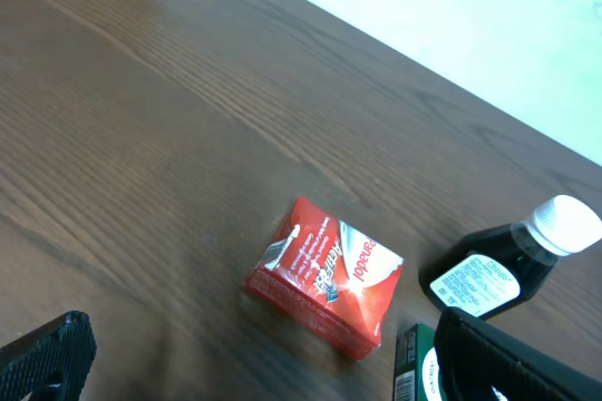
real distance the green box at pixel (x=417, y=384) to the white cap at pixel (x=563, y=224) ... 4.7 in
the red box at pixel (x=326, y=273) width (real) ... 3.1 in
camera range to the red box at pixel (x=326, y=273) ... 8.6 in
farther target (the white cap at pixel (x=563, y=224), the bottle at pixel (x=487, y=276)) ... The bottle
